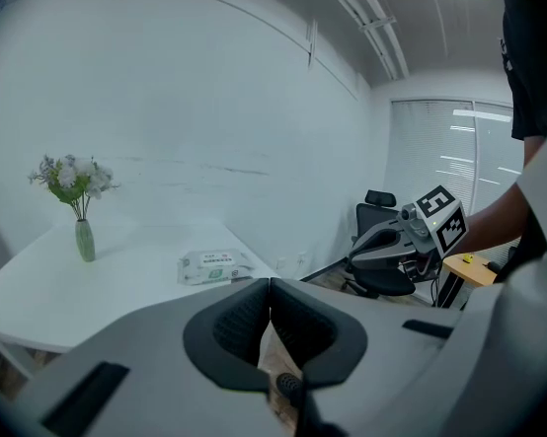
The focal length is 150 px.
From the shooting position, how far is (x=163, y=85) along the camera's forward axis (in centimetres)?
46.8

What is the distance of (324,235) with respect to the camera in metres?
1.74

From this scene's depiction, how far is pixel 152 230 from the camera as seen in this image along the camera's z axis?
0.61 meters

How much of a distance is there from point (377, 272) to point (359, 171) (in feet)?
4.55

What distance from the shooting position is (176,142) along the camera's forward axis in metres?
0.61

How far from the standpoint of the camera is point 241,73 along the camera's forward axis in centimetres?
66.5

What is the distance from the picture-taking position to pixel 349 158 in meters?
1.61

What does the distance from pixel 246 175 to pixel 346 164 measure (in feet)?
4.29

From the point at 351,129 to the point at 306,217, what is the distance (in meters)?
1.24

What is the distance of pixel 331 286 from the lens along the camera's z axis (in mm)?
1819

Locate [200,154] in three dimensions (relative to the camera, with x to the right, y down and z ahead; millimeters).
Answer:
(-390, -342, 709)

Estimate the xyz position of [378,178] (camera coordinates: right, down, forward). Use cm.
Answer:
(160.4, -59.6, 195.1)

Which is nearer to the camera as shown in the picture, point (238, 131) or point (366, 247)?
point (366, 247)

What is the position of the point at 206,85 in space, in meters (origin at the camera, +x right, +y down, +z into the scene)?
(-0.362, -0.718, 0.590)

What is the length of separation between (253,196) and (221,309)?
3.113 feet

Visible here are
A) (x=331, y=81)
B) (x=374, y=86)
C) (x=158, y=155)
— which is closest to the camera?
(x=158, y=155)

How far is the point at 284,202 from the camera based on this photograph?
3.888 feet

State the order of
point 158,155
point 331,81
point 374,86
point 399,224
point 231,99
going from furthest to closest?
1. point 374,86
2. point 331,81
3. point 231,99
4. point 158,155
5. point 399,224

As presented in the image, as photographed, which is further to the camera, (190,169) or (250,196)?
(250,196)

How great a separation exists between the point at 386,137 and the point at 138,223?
2.92m

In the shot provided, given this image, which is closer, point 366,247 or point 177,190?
point 366,247

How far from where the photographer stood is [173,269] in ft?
1.36

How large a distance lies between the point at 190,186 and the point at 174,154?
7.45 inches
